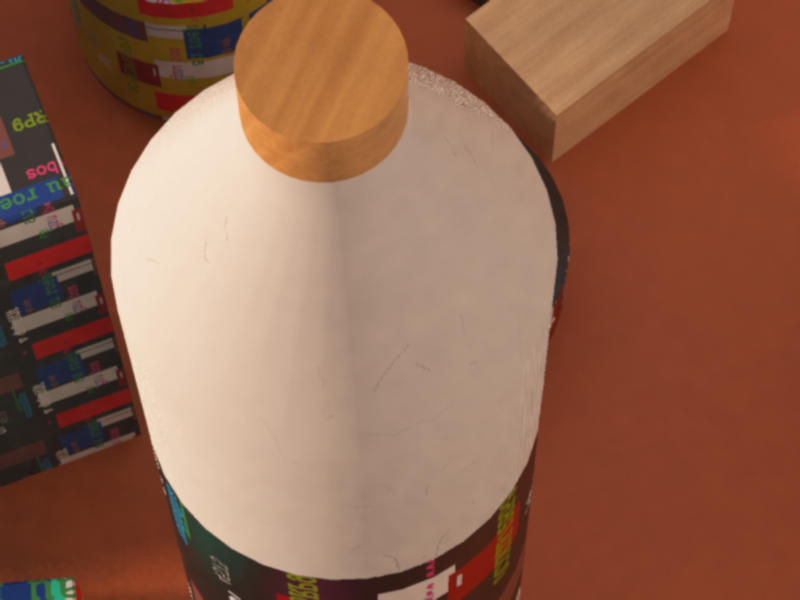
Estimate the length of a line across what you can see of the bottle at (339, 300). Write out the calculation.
Real span ≈ 8.5 cm
Opposite edges: (116, 300), (552, 300)
Span in pixels = 552 − 116 = 436 px
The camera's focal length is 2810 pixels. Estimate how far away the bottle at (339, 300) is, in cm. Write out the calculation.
Depth = focal length × real span ÷ span in pixels = 2810 × 8.5 ÷ 436 = 54.8 cm
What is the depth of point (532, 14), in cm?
80.2
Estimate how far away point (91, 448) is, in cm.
78.0
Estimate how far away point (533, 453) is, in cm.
62.8
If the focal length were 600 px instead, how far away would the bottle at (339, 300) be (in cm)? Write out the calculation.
Depth = focal length × real span ÷ span in pixels = 600 × 8.5 ÷ 436 = 11.7 cm
